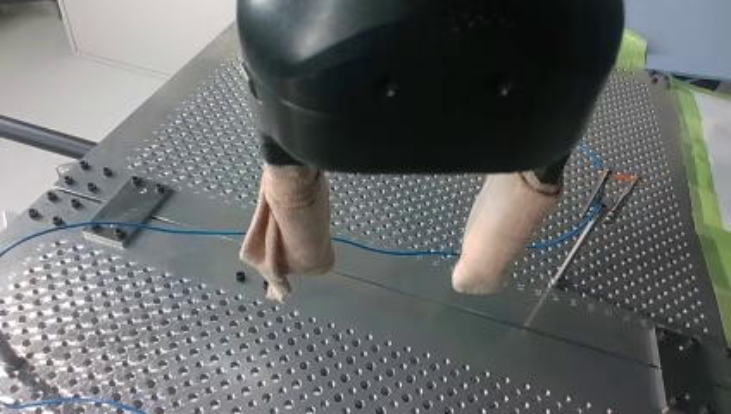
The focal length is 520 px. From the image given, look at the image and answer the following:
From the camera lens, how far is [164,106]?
74.5cm

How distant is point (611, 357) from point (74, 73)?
1997 millimetres

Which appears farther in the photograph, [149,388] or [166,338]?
[166,338]

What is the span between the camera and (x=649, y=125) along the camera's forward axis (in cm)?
89.2

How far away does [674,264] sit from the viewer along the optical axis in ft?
2.164

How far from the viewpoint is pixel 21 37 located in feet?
6.583

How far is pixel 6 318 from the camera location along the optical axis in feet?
1.596

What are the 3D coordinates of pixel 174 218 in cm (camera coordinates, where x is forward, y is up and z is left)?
(60.0, 0.6, 22.5)

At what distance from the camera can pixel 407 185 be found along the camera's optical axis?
698 mm

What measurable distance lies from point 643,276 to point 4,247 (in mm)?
716

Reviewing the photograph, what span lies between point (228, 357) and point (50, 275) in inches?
8.08

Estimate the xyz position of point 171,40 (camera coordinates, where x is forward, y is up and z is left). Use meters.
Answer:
(1.801, 0.626, 0.685)

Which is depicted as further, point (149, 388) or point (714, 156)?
point (714, 156)

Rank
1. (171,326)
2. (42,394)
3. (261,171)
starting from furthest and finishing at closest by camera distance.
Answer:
(261,171) > (171,326) > (42,394)

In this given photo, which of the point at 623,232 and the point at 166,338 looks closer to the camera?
the point at 166,338

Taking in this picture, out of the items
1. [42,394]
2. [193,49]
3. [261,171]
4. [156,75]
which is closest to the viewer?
[42,394]

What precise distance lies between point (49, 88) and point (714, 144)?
1.949 m

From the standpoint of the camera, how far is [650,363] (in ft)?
1.807

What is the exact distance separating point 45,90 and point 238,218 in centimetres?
159.0

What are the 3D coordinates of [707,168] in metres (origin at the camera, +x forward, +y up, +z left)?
(0.825, 0.087, -0.528)

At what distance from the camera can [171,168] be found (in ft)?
2.158

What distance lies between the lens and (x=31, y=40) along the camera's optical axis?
1997mm

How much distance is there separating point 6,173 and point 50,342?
1.397 metres
